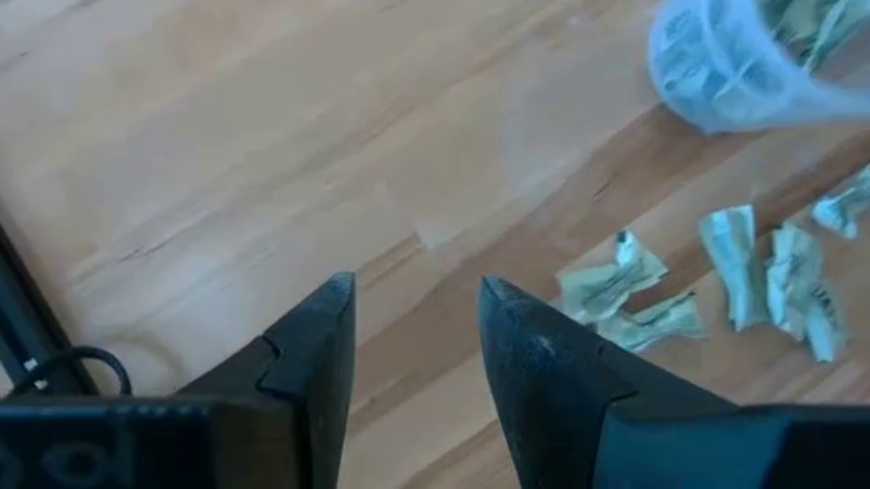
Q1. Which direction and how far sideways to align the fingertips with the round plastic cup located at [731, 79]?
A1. right: 13.8 centimeters

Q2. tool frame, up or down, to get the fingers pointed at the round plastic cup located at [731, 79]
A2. up

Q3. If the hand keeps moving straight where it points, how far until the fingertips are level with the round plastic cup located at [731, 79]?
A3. about 11.9 centimeters

